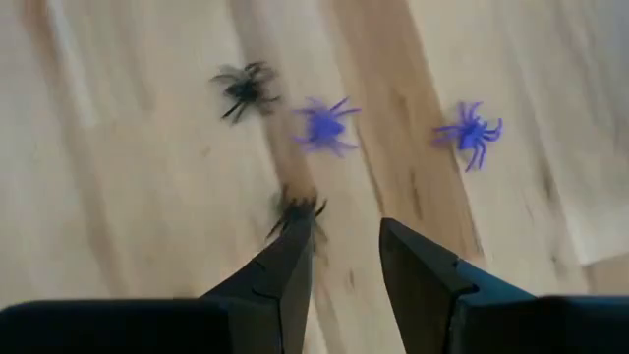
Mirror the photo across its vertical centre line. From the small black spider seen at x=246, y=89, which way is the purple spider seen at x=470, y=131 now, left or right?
left
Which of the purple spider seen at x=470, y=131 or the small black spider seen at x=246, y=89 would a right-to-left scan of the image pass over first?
the purple spider
